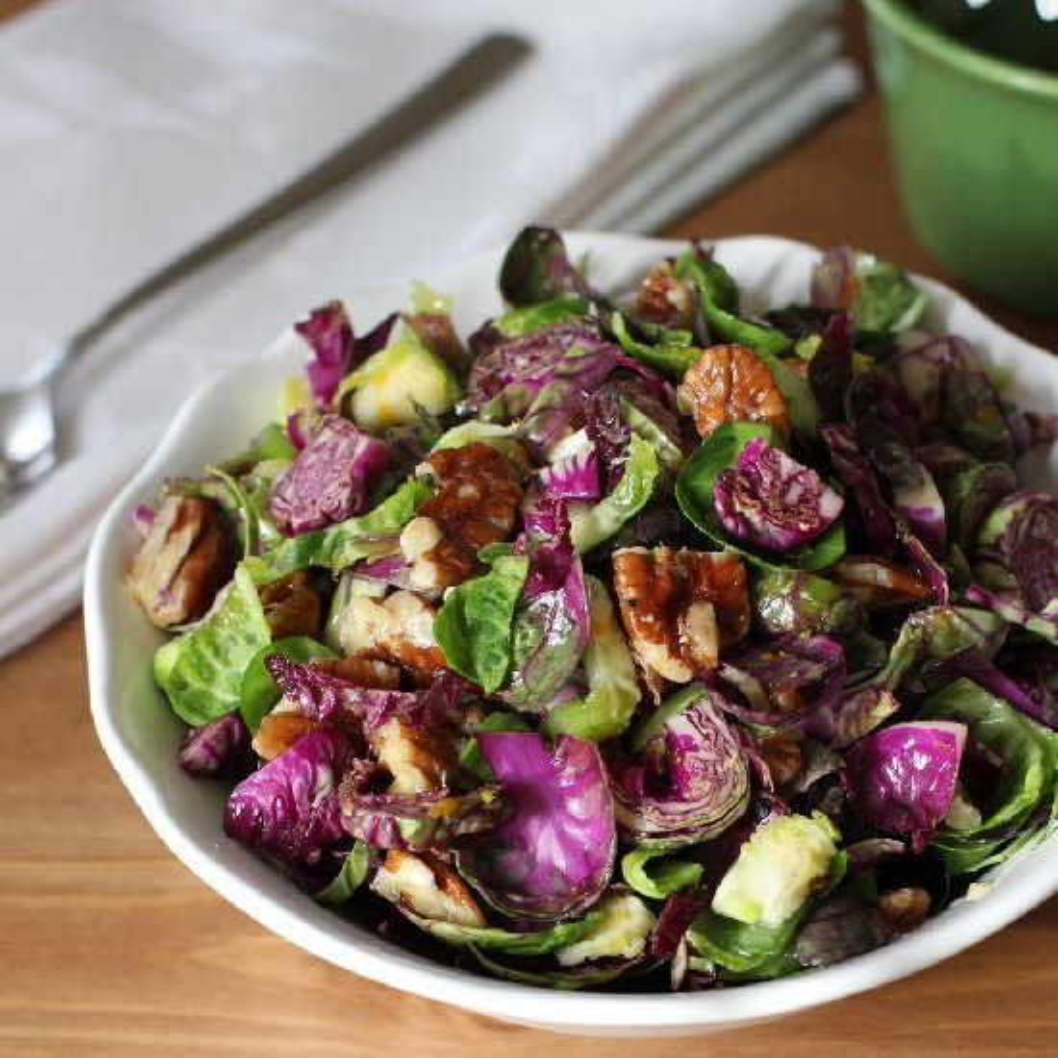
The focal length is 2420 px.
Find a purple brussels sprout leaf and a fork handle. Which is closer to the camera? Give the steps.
Purple brussels sprout leaf: pixel (549, 616), depth ≈ 35.1 cm
Fork handle: pixel (322, 176), depth ≈ 53.0 cm
Comparison: 35.1 < 53.0
Closer: purple brussels sprout leaf
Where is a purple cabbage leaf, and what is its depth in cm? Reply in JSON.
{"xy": [543, 828], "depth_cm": 34.6}
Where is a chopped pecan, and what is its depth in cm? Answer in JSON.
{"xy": [460, 514], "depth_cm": 36.2}
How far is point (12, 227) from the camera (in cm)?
53.2
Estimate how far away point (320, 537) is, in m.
0.378
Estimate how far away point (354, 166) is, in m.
0.541
